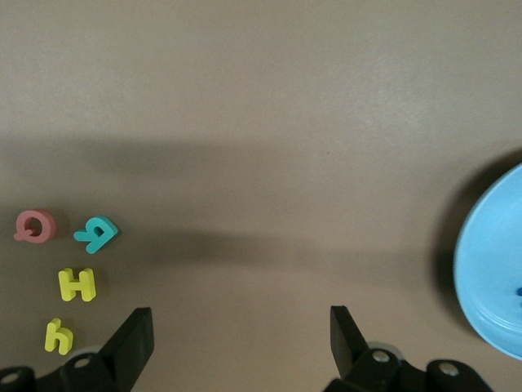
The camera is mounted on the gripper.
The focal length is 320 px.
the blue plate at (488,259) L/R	right
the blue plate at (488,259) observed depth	28.1 cm
